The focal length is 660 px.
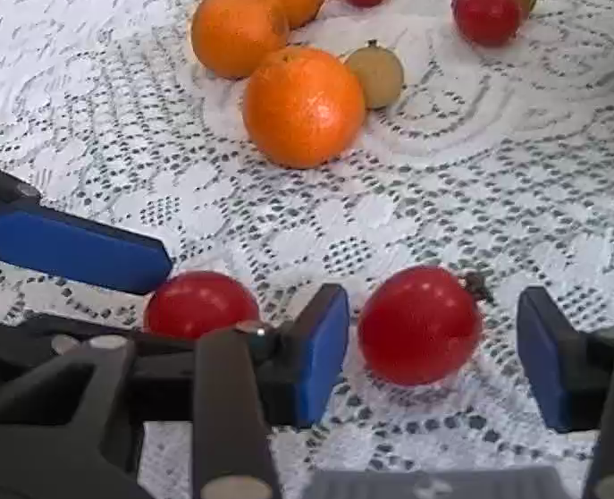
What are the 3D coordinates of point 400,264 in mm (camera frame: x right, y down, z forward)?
(29, 5, 210)

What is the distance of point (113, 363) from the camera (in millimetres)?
95

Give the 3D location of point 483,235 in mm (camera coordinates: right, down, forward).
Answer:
(57, -4, 212)

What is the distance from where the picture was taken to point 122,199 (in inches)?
10.38

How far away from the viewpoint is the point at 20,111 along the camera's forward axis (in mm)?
340

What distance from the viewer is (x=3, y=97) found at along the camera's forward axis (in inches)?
14.10

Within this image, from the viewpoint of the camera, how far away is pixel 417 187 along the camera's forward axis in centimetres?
23.6

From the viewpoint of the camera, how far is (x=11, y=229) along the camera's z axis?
0.17 metres

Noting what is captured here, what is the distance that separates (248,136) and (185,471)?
131 millimetres

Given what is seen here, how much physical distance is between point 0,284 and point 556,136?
221 millimetres

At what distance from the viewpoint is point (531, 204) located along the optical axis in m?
0.22

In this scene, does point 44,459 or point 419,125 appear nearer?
point 44,459

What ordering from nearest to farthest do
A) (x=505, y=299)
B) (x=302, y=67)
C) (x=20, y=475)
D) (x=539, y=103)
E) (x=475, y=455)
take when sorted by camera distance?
(x=20, y=475) → (x=475, y=455) → (x=505, y=299) → (x=302, y=67) → (x=539, y=103)

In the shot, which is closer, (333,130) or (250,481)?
(250,481)

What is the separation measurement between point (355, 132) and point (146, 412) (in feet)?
0.55

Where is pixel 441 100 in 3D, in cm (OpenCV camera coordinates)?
(5.5, -6.1, 27.0)

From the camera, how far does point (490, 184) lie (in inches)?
9.02

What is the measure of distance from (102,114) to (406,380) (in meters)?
0.22

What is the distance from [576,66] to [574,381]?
0.21 m

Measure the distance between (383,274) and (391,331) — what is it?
45 mm

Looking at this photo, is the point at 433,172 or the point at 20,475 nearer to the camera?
the point at 20,475

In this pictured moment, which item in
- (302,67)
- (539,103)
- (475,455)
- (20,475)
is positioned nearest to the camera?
(20,475)

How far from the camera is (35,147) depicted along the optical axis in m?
0.31
